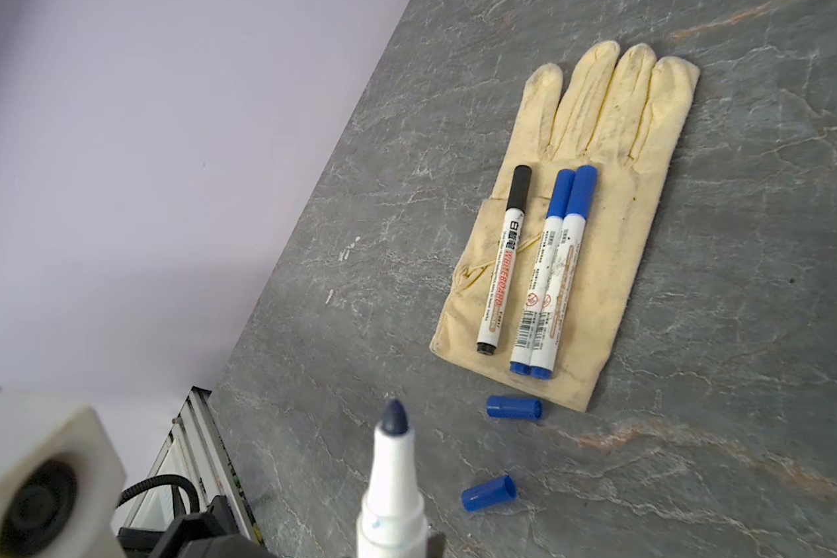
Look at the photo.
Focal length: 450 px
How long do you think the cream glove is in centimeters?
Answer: Approximately 23cm.
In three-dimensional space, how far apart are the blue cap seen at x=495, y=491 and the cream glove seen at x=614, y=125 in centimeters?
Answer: Approximately 24cm.
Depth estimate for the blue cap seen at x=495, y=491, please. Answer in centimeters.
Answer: Approximately 28cm.
